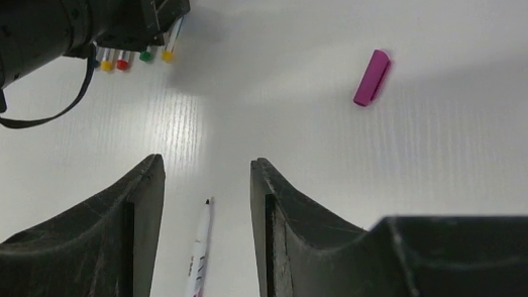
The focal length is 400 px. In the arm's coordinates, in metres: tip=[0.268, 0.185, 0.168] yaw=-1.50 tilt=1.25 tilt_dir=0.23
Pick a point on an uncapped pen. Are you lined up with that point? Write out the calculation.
Uncapped pen: pixel (195, 282)
Spot straight below the gripper: (311, 206)
Error right in the image ≈ -0.090 m
Error up in the image ≈ -0.053 m
Image right, in the arm's axes = (cos(yaw), sin(yaw)) = (cos(-1.50), sin(-1.50)) = (0.071, -0.997)
Image up, in the arm's axes = (-sin(yaw), cos(yaw)) = (0.997, 0.071)
Move = error right × image right + error up × image up = -0.090 × (0.071, -0.997) + (-0.053) × (0.997, 0.071) = (-0.059, 0.086) m
Goal = tip + move = (0.268, 0.185) + (-0.059, 0.086) = (0.209, 0.271) m
Length of the move = √((-0.059)² + 0.086²) = 0.104 m
Lined up (within 0.02 m)? 0.104 ≥ 0.02, so no
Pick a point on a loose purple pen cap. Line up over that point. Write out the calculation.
Loose purple pen cap: pixel (372, 77)
Spot straight below the gripper: (311, 206)
Error right in the image ≈ 0.051 m
Error up in the image ≈ 0.090 m
Image right, in the arm's axes = (cos(yaw), sin(yaw)) = (cos(-1.50), sin(-1.50)) = (0.071, -0.997)
Image up, in the arm's axes = (-sin(yaw), cos(yaw)) = (0.997, 0.071)
Move = error right × image right + error up × image up = 0.051 × (0.071, -0.997) + 0.090 × (0.997, 0.071) = (0.093, -0.044) m
Goal = tip + move = (0.268, 0.185) + (0.093, -0.044) = (0.361, 0.141) m
Length of the move = √(0.093² + (-0.044)²) = 0.103 m
Already lined up (within 0.02 m)? 0.103 ≥ 0.02, so no
